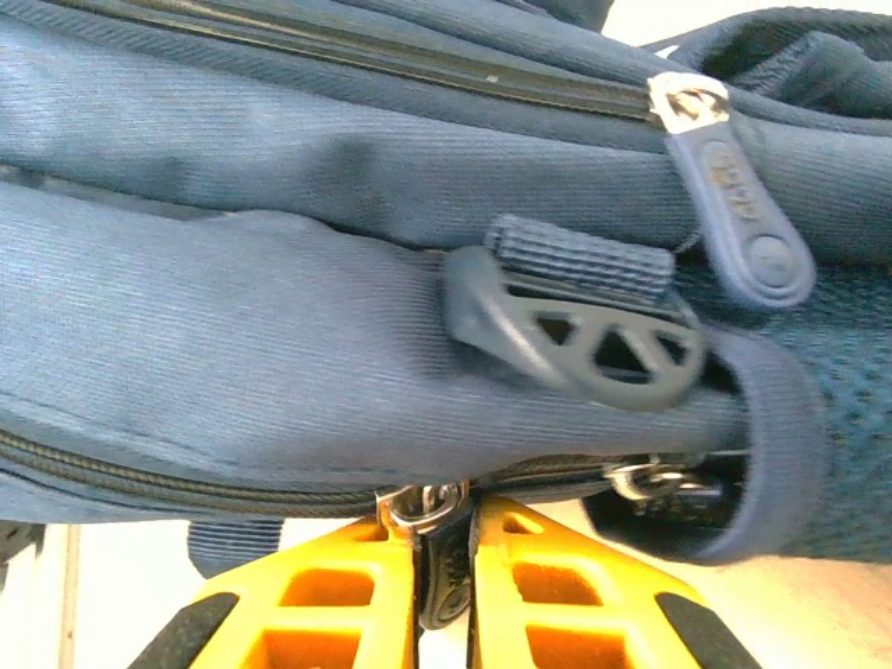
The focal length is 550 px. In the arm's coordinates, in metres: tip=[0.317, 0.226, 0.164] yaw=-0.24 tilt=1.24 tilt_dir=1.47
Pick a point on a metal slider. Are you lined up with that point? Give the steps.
Metal slider: at (418, 505)
Where the gripper would land if lowered straight down: (446, 529)
Gap right in the picture ≈ 0.000 m
Gap up in the picture ≈ -0.001 m
Picture right, in the arm's axes = (cos(yaw), sin(yaw)) = (cos(-0.24), sin(-0.24)) = (0.971, -0.238)
Picture up, in the arm's axes = (-sin(yaw), cos(yaw)) = (0.238, 0.971)
Move = gap right · picture right + gap up · picture up = 0.000 · (0.971, -0.238) + (-0.001) · (0.238, 0.971) = (0.000, -0.001) m
New position = tip + move = (0.317, 0.226) + (0.000, -0.001) = (0.317, 0.225) m
Distance to move = √(0.000² + (-0.001)²) = 0.001 m
Lined up (within 0.02 m)? 0.001 < 0.02, so yes
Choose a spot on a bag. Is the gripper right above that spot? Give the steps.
Bag: at (251, 335)
Where the gripper would land if lowered straight down: (446, 529)
Gap right in the picture ≈ -0.009 m
Gap up in the picture ≈ 0.009 m
Picture right, in the arm's axes = (cos(yaw), sin(yaw)) = (cos(-0.24), sin(-0.24)) = (0.971, -0.238)
Picture up, in the arm's axes = (-sin(yaw), cos(yaw)) = (0.238, 0.971)
Move = gap right · picture right + gap up · picture up = -0.009 · (0.971, -0.238) + 0.009 · (0.238, 0.971) = (-0.007, 0.011) m
New position = tip + move = (0.317, 0.226) + (-0.007, 0.011) = (0.310, 0.237) m
Distance to move = √((-0.007)² + 0.011²) = 0.013 m
Lined up (within 0.02 m)? 0.013 < 0.02, so yes
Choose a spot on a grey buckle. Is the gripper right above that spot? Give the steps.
Grey buckle: at (579, 328)
Where the gripper would land if lowered straight down: (446, 529)
Gap right in the picture ≈ 0.030 m
Gap up in the picture ≈ 0.011 m
Picture right, in the arm's axes = (cos(yaw), sin(yaw)) = (cos(-0.24), sin(-0.24)) = (0.971, -0.238)
Picture up, in the arm's axes = (-sin(yaw), cos(yaw)) = (0.238, 0.971)
Move = gap right · picture right + gap up · picture up = 0.030 · (0.971, -0.238) + 0.011 · (0.238, 0.971) = (0.032, 0.004) m
New position = tip + move = (0.317, 0.226) + (0.032, 0.004) = (0.349, 0.230) m
Distance to move = √(0.032² + 0.004²) = 0.032 m
Lined up (within 0.02 m)? 0.032 ≥ 0.02, so no
